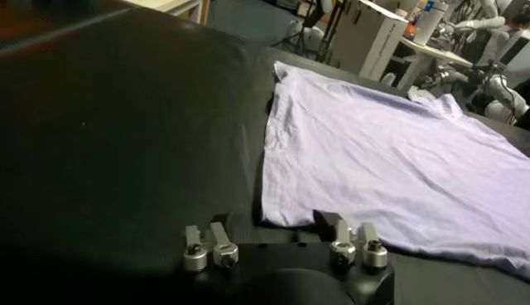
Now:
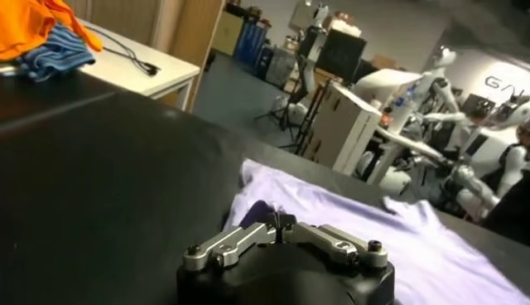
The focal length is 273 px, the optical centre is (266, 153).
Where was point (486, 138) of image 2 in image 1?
[526, 42]
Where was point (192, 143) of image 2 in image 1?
[215, 51]
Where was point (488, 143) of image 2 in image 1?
[527, 47]
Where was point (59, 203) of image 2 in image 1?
[107, 97]
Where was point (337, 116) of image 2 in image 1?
[358, 29]
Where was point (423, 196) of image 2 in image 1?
hidden
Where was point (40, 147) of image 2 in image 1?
[76, 55]
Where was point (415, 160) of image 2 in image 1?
[442, 75]
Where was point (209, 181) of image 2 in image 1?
[237, 81]
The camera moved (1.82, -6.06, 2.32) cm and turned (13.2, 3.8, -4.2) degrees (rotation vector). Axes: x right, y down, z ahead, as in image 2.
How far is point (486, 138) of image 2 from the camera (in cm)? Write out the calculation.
In image 1: (526, 42)
Lens distortion: small
With the camera's turn undone = (526, 42) rotated by (-13.2, -3.8, 4.2) degrees = (485, 130)
Parallax in y = 130 - 138 = -8 px, too small to triangulate
Estimated depth ≈ 181.8 cm
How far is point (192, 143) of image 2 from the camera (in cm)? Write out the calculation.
In image 1: (215, 51)
Lens distortion: small
With the camera's turn undone = (215, 51) rotated by (-13.2, -3.8, 4.2) degrees = (205, 113)
Parallax in y = 113 - 143 = -30 px
Pixels from centre = 113 - 153 = -40 px
Depth = (focal length · move down - pixels from centre · move ahead) / parallax = (273 · (-6.06) - (-40) · 2.32) / (-30) = (-1654.38 - (-92.8)) / (-30) = -1561.58 / (-30) = 52.1 cm
